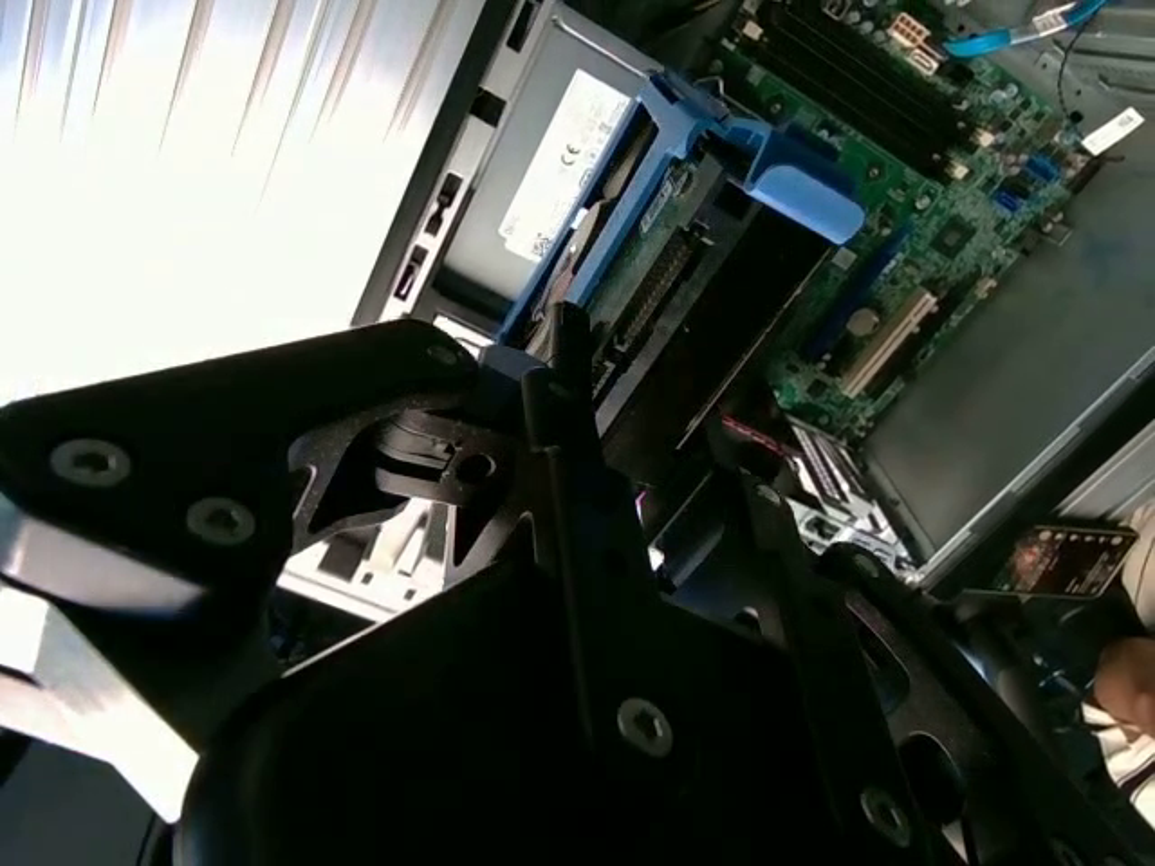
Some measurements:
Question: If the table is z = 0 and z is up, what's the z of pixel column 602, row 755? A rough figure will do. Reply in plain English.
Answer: It's 257 mm up.

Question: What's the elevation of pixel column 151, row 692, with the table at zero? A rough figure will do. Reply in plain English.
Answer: It's 255 mm up.

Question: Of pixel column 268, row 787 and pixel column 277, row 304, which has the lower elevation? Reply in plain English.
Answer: It's pixel column 277, row 304.

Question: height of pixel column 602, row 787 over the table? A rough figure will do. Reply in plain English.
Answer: It's 259 mm up.

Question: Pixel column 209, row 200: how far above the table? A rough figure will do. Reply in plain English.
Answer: Its height is 0 mm.

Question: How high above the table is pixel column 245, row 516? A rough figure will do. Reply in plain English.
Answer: It's 239 mm up.

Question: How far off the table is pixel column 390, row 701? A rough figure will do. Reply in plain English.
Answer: Its height is 253 mm.

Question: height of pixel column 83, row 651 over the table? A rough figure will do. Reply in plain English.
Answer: Its height is 252 mm.

